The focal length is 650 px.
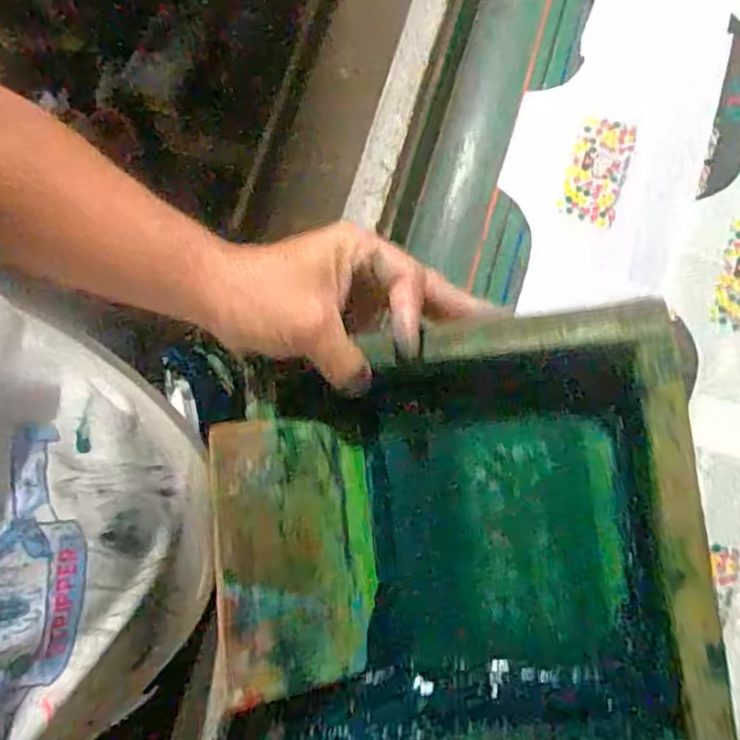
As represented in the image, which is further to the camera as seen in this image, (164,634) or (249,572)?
(164,634)

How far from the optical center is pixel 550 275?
550 millimetres

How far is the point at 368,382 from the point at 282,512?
0.289 ft

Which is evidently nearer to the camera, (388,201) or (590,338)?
(590,338)

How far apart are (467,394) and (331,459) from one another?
0.297 feet

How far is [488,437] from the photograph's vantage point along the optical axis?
40.1 centimetres

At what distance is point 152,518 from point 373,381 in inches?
6.35

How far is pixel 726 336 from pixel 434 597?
0.342 meters

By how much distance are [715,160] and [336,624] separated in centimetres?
50.8

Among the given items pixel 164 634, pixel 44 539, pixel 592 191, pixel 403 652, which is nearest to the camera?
pixel 44 539

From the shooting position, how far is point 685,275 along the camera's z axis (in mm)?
551

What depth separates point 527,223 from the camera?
0.559 meters

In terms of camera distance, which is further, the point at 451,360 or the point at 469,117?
the point at 469,117

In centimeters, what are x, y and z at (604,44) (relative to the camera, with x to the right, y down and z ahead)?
(21.9, -30.4, 58.9)

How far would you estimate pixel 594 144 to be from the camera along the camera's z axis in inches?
22.47

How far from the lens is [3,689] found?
1.075ft

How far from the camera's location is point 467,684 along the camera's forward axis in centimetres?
37.7

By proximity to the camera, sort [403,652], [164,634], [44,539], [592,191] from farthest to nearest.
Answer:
[592,191]
[164,634]
[403,652]
[44,539]

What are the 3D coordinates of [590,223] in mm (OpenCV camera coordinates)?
(193, -128, 557)

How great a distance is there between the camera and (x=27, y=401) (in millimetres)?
346

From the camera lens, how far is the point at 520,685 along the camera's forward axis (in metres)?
0.373

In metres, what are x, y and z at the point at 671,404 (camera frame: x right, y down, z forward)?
(0.172, 0.020, 0.367)

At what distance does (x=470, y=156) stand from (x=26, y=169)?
35.8cm
